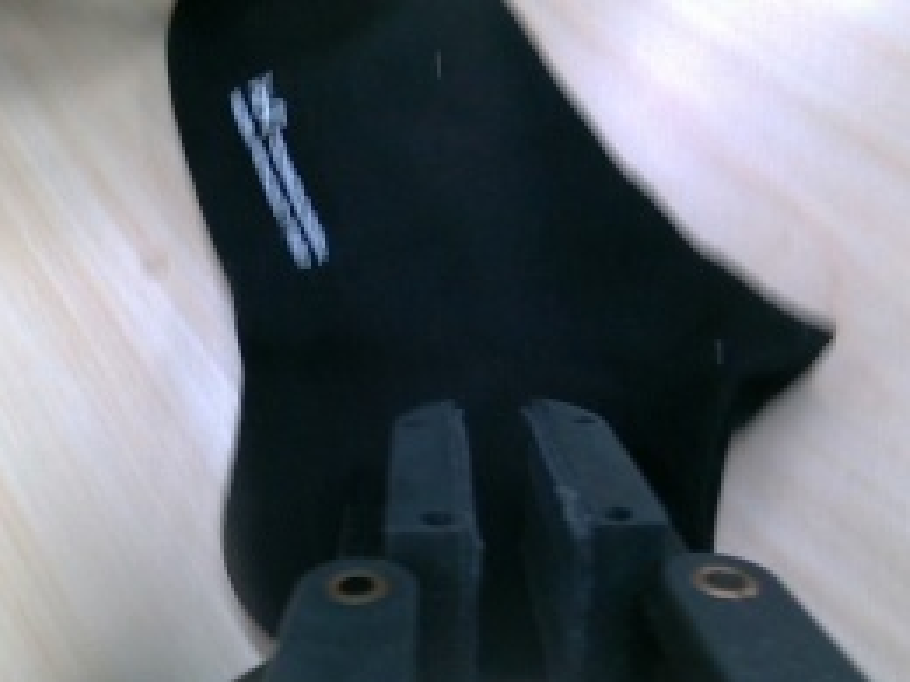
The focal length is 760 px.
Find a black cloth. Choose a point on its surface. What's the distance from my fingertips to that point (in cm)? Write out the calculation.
Where the fingertips would meet: pixel (486, 463), depth ~ 11.2 cm
Black cloth: pixel (456, 260), depth ~ 14.4 cm
Ahead = object depth - fingertip depth = 14.4 - 11.2 = 3.2 cm
Right of the fingertips ~ -0.3 cm
Down from the fingertips ~ -3.6 cm
Total distance = sqrt(ahead**2 + right**2 + down**2) = sqrt(3.2**2 + (-0.3)**2 + (-3.6)**2) = 4.8 cm
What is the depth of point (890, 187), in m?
0.157
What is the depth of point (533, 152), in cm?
16.0
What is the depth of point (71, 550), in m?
0.122
